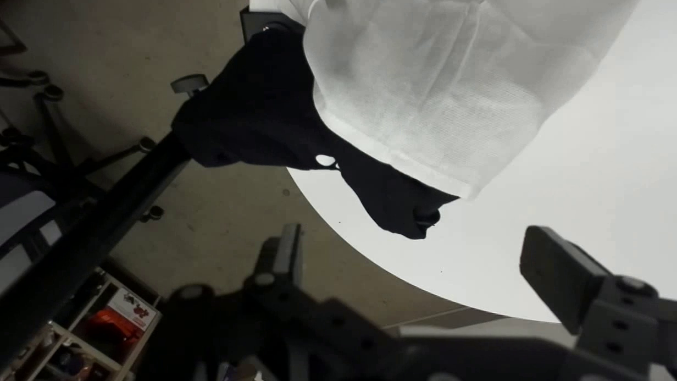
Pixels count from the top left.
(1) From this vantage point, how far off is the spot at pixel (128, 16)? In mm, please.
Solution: Around 1254 millimetres
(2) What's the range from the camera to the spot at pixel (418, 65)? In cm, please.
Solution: Around 27.4 centimetres
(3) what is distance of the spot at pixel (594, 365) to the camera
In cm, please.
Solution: Around 7.7 centimetres
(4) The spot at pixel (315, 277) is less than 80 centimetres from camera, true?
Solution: No
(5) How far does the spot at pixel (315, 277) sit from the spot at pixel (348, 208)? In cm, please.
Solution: Around 130.8 centimetres
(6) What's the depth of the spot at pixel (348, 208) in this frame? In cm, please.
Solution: Around 70.9 centimetres
